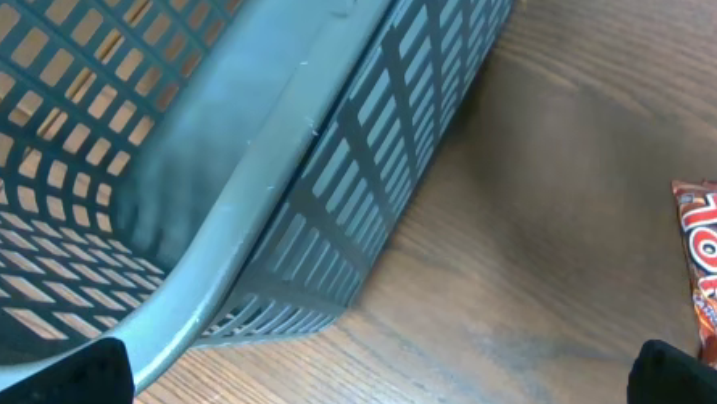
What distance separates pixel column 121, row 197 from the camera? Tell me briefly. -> Looks like 44.8cm.
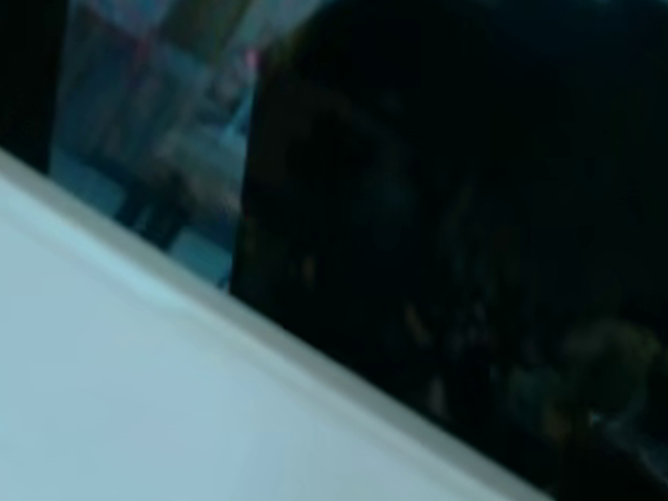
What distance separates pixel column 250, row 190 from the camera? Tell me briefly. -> Looks like 65.6cm.
